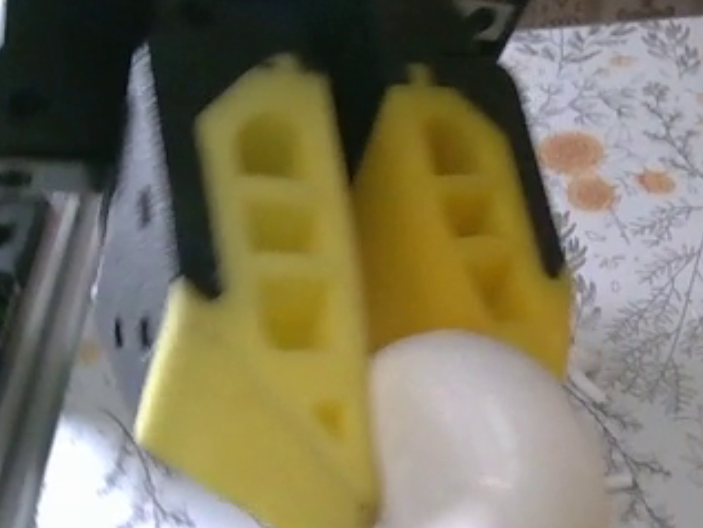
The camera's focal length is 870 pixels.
What's the z-distance of point [482, 278] from the camera? Use m. Digits only.

0.131

For this image, determine the depth of point [216, 300]. Use m. Digits only.

0.111

Report the point-to-point distance between point [149, 342] and point [482, 278]. Use m. Digits only.

0.049

what is distance of point [386, 258] to the camera
Use m. Digits only.

0.137

From where the camera stands, is point [591, 116] or point [149, 342] closer?

point [149, 342]

Could you work out the distance between point [386, 258] and point [289, 273]? Use m. Digits only.

0.025

In this photo, does point [311, 83] lie less than 0.2 m from the point the shot was taken from? Answer yes or no.

yes

